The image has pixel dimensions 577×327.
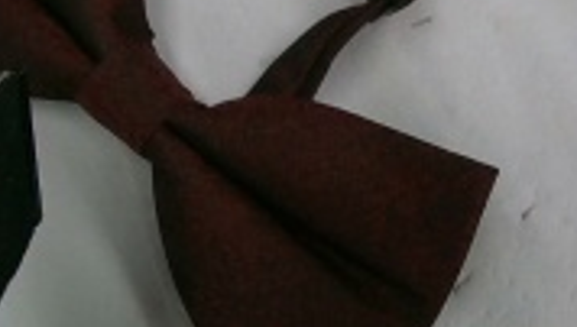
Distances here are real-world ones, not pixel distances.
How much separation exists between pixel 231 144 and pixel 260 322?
0.095ft

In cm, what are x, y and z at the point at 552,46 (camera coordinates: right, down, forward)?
(5.4, -2.4, 14.6)

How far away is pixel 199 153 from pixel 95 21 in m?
0.03

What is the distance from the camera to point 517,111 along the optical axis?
14.2 centimetres

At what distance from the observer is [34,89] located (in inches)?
4.98

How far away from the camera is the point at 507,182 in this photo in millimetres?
138

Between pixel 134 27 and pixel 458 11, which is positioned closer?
pixel 134 27

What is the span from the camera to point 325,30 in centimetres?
13.7

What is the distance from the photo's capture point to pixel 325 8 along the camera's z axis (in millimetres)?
145

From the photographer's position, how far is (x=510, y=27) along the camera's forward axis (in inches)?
5.78

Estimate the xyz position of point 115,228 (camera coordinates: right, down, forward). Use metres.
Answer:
(-0.032, 0.012, 0.130)

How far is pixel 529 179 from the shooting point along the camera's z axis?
13.8 cm

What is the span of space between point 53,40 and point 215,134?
3.4 cm

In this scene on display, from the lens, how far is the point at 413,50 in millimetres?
144

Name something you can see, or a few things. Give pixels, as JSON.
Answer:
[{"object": "dark red bow tie", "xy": [205, 140]}]

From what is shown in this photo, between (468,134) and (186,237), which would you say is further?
(468,134)

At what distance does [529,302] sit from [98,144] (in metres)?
0.08
